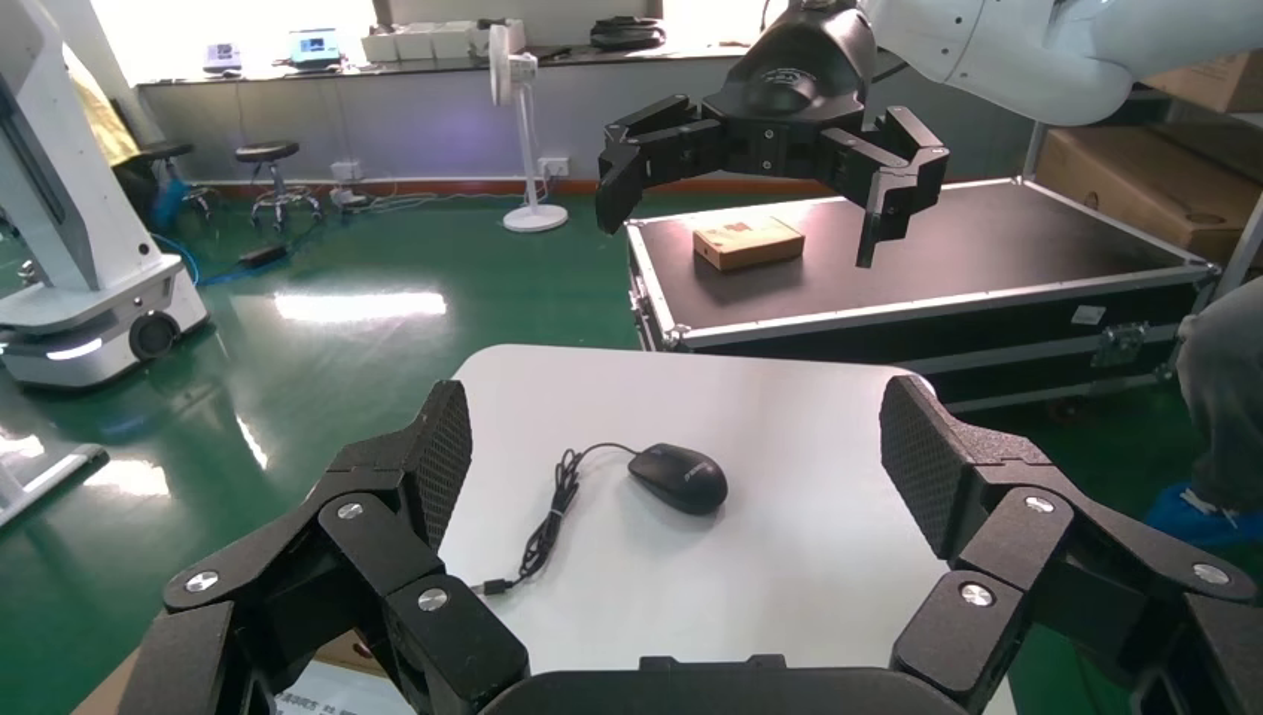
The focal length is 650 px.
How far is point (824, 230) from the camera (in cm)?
185.6
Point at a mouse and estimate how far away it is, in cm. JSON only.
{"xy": [681, 475], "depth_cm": 60.8}
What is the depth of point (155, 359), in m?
2.482
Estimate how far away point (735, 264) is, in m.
1.654
